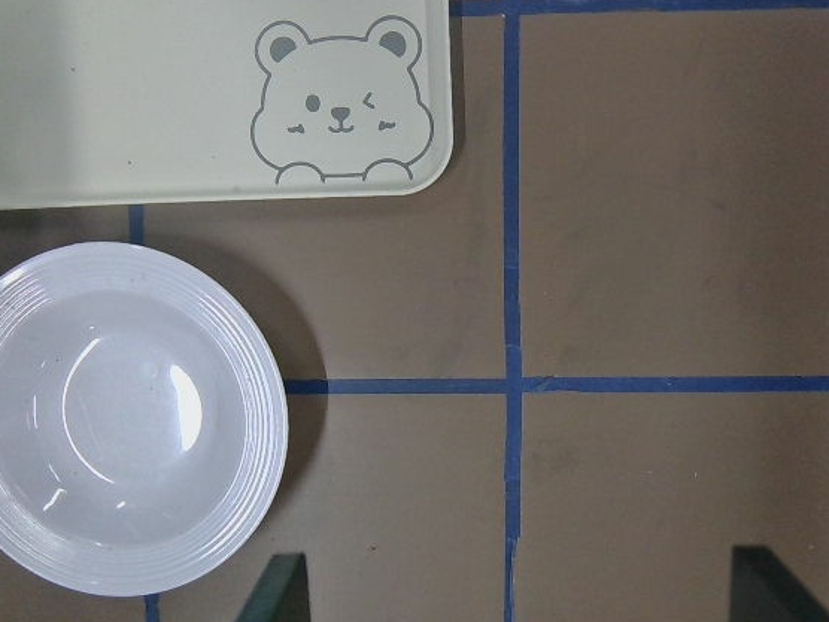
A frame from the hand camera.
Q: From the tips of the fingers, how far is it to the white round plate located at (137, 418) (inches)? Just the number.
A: 14.6
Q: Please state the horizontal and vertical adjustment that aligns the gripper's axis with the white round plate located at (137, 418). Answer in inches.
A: 9.0 to the left and 1.5 down
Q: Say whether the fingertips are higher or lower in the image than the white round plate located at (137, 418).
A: lower
